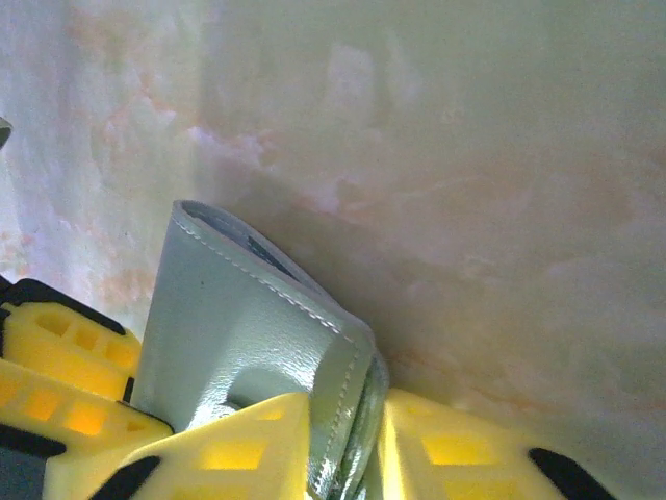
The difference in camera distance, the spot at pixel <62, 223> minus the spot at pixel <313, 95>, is 14 centimetres.
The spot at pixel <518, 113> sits 7 centimetres from the camera.
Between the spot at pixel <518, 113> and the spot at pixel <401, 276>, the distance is 4 centimetres.
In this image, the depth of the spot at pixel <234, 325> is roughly 10 centimetres.
